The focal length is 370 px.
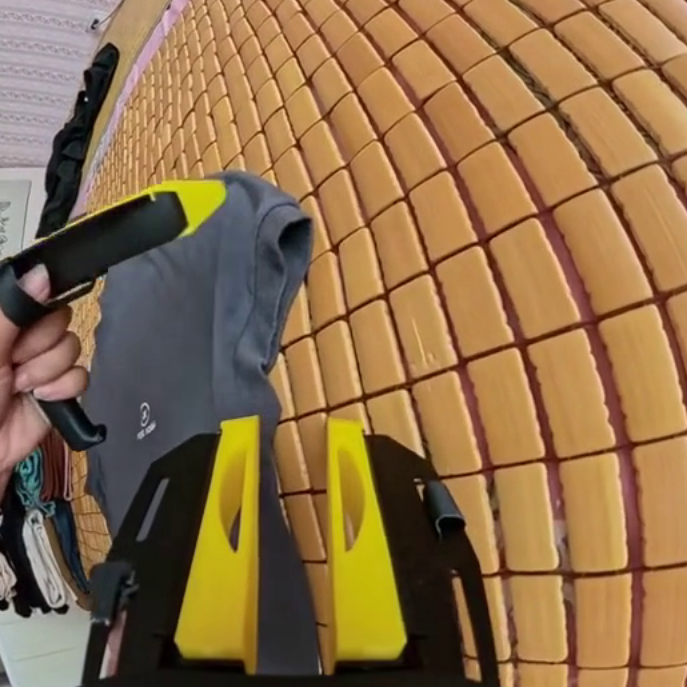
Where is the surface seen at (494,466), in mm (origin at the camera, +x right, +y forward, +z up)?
(56, 126, -42)

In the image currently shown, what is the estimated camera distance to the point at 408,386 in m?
0.15

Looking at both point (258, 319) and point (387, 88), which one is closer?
point (387, 88)

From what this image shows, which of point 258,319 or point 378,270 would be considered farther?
point 258,319

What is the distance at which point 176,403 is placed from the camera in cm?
30.1

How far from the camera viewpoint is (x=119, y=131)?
1.722ft

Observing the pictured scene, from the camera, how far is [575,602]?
0.10 meters

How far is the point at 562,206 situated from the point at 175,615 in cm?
15.7

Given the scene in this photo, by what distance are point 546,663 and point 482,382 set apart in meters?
0.11

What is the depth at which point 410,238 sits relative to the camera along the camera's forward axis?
0.519 ft

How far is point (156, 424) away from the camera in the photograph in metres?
0.33

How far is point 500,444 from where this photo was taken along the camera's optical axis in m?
0.12

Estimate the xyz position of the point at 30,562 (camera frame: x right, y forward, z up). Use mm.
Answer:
(-856, 662, -562)

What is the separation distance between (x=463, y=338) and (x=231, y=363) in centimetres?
13.3

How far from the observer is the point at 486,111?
136 mm

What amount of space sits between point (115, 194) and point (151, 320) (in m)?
0.30

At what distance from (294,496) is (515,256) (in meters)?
0.16

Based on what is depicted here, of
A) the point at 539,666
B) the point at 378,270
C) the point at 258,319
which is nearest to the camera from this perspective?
the point at 539,666

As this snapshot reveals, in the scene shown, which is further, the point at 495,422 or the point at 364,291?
the point at 364,291

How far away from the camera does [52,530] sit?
2.443 ft

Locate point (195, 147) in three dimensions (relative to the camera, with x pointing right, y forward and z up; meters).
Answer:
(-0.125, 0.303, 0.182)

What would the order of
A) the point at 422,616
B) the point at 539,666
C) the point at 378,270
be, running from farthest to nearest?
1. the point at 378,270
2. the point at 539,666
3. the point at 422,616

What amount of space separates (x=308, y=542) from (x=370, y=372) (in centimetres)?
10.0
